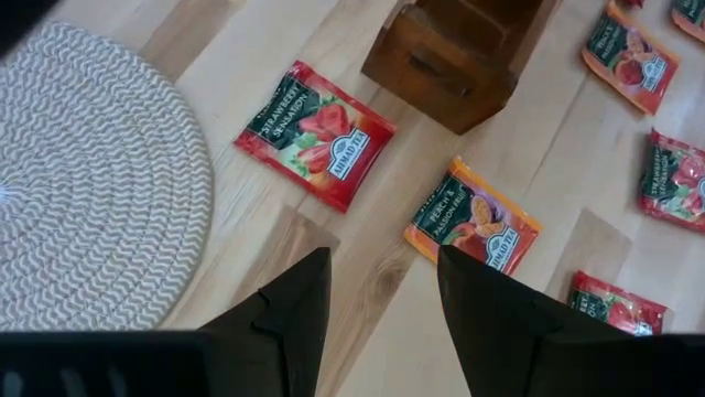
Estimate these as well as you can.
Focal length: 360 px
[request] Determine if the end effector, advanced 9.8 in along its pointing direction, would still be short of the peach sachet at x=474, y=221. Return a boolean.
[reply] false
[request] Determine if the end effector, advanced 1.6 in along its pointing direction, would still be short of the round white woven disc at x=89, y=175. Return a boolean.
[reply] true
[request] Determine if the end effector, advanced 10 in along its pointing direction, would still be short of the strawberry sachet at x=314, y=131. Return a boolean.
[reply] false
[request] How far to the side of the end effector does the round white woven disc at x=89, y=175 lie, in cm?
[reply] Roughly 14.6 cm left.
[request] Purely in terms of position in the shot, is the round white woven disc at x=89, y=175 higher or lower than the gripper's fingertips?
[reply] In the shot, the round white woven disc at x=89, y=175 appears higher than the gripper's fingertips.
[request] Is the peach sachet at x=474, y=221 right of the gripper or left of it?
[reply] The answer is right.
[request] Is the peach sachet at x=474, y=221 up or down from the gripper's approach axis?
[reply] It's down.
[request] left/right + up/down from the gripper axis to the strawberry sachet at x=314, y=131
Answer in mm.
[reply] You'd move 34 mm left and 22 mm up.
